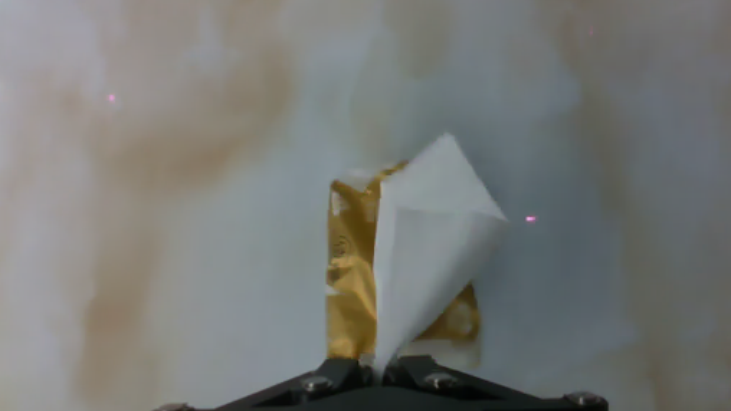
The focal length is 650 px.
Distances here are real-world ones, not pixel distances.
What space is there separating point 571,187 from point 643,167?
5.4 centimetres

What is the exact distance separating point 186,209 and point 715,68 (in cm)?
40.3

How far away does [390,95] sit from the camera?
0.48 meters

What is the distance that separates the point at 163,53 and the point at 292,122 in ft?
0.35

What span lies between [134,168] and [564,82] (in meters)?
0.33

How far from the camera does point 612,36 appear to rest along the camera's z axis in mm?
463

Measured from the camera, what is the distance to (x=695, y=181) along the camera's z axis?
47.2 cm

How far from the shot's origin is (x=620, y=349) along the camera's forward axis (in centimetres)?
49.1

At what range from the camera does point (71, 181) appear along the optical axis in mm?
498

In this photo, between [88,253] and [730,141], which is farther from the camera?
[88,253]

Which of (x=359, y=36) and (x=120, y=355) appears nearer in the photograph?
(x=359, y=36)

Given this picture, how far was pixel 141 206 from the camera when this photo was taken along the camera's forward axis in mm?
497

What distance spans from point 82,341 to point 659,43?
1.594 feet

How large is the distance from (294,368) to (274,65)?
0.757 feet

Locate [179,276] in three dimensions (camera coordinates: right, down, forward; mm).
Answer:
(-141, 54, 503)

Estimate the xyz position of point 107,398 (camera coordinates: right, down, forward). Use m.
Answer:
(-0.199, 0.149, 0.517)

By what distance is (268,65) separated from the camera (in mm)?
479

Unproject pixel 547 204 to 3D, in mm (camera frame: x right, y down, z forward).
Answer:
(136, -1, 480)

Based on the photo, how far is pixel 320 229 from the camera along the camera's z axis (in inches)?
19.39

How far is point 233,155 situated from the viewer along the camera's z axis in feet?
1.60
